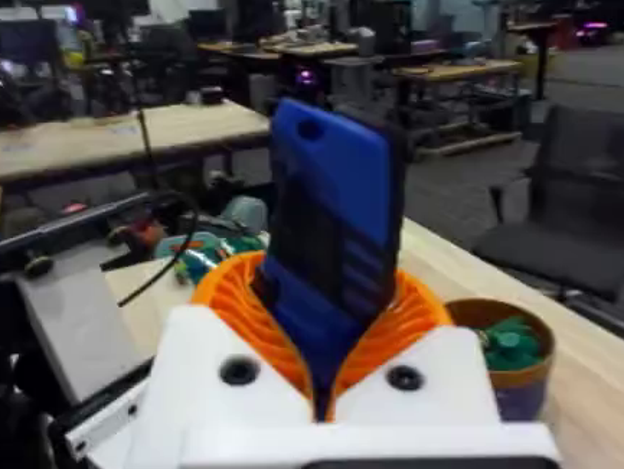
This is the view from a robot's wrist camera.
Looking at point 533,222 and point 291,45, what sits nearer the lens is point 533,222.
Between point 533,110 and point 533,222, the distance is eleven feet.
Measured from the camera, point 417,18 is seventeen feet away.
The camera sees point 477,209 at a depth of ten feet.
